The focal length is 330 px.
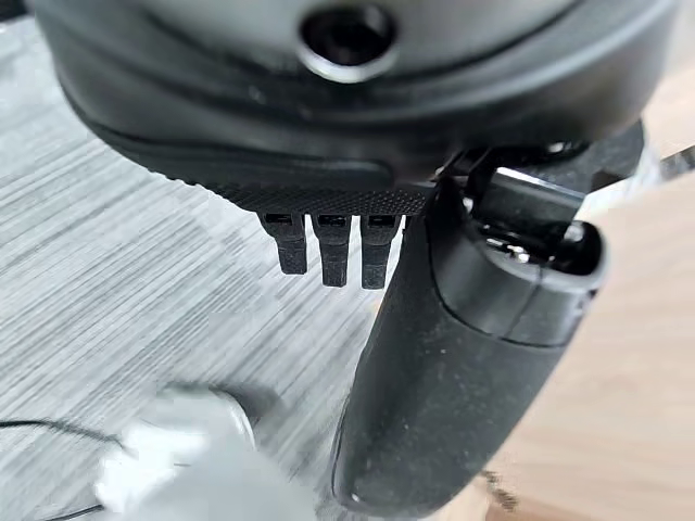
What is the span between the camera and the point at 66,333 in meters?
0.51

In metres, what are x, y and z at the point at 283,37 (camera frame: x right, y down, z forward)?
(-0.011, -0.032, 0.045)

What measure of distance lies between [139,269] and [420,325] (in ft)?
2.14

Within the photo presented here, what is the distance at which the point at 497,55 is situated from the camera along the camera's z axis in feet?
0.15

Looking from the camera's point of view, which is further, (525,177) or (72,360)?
(72,360)

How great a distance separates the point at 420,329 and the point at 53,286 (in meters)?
0.67

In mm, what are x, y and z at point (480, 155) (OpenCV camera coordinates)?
(22, -21, 60)

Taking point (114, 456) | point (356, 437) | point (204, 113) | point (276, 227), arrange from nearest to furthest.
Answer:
point (204, 113) < point (356, 437) < point (276, 227) < point (114, 456)

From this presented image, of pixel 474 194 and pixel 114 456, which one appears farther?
pixel 114 456

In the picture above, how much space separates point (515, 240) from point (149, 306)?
0.65 meters

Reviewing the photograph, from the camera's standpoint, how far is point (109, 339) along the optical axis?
536 millimetres

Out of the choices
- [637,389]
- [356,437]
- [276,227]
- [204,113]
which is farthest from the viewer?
[637,389]

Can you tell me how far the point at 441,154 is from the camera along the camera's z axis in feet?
0.19

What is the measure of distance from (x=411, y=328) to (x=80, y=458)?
66.5 centimetres

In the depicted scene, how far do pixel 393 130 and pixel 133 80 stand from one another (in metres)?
0.04

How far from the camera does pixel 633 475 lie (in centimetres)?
43.0

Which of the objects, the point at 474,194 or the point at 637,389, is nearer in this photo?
the point at 474,194

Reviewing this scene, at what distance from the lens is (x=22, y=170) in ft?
1.72

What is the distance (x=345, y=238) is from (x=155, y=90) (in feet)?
0.30

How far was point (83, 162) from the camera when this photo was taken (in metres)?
0.57

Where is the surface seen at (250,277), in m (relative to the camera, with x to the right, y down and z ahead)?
(-0.224, 0.011, 0.660)

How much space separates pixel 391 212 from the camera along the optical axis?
0.284 ft

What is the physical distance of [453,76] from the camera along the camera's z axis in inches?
1.85
